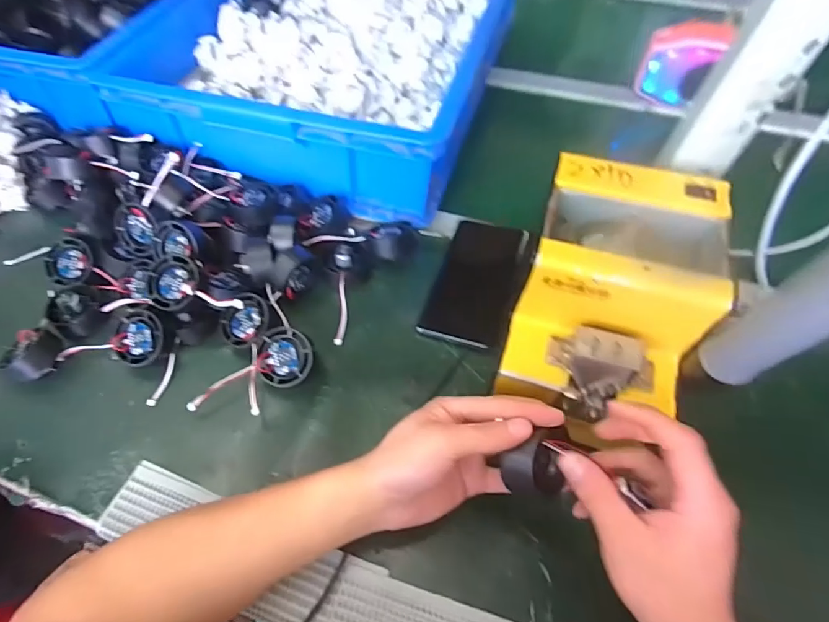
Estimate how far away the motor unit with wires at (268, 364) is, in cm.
42.3
